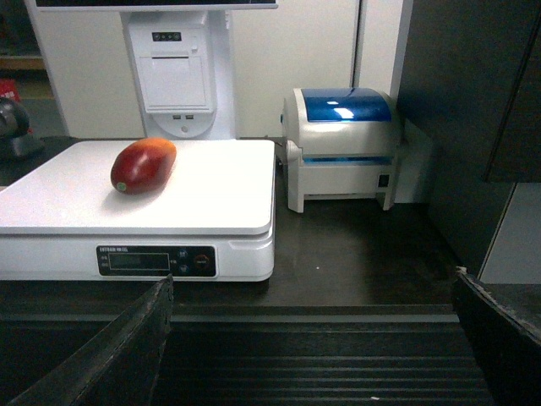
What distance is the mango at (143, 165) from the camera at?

I'd say 15.5 inches.

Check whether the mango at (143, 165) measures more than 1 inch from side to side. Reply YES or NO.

YES.

